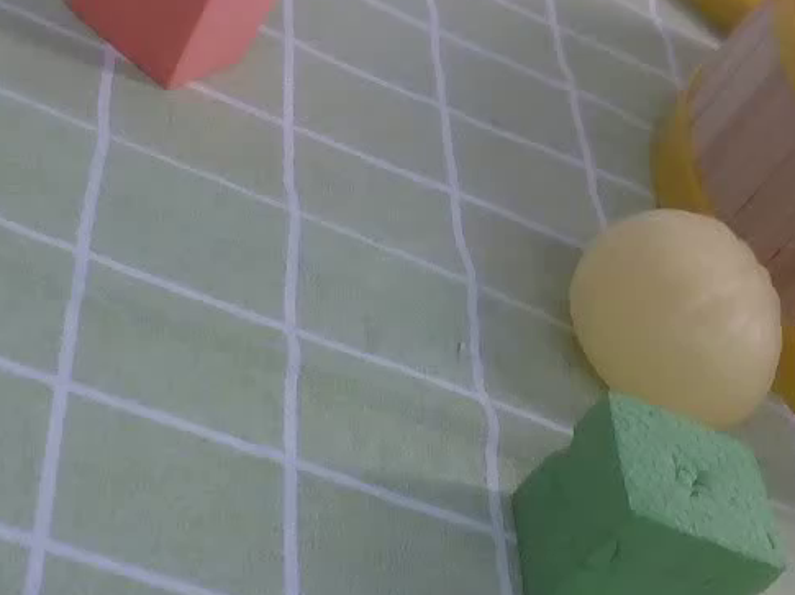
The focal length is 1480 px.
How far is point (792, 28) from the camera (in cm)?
39.1
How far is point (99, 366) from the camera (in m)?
0.282
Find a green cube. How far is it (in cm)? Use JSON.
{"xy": [640, 507], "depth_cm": 27.1}
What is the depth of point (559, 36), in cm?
46.6
